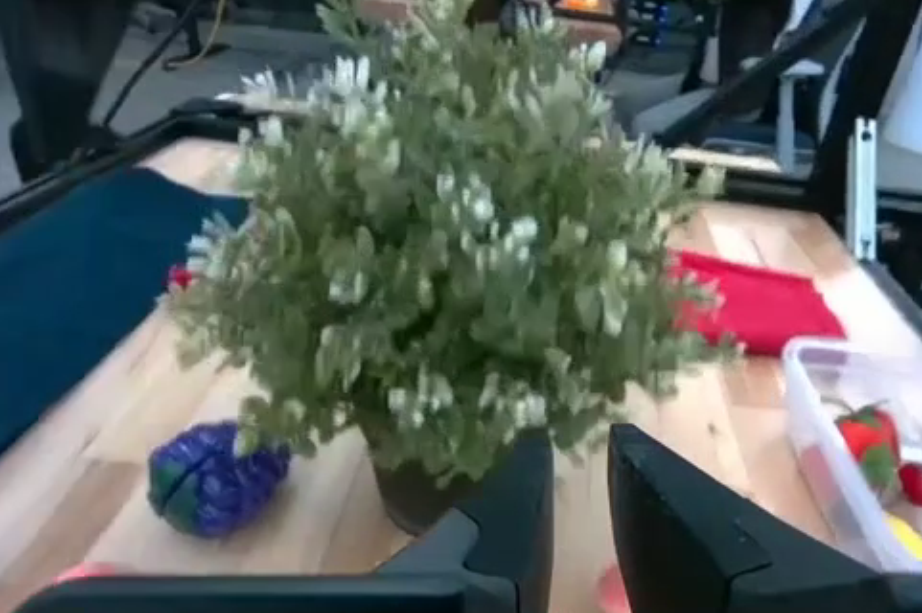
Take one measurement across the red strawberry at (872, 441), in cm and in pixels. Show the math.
Actual span ≈ 4.4 cm
Endpoints: (857, 410), (894, 483)
Span in pixels = sqrt((894 - 857)^2 + (483 - 410)^2) = 82 px
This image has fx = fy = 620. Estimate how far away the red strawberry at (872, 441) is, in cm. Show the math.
Depth = focal length * actual span / span in pixels = 620 * 4.4 / 82 = 33.3 cm
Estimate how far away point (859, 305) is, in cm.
53.7
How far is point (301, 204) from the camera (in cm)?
17.0
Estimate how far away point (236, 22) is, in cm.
385.5
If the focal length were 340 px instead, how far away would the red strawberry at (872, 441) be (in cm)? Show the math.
Depth = focal length * actual span / span in pixels = 340 * 4.4 / 82 = 18.2 cm
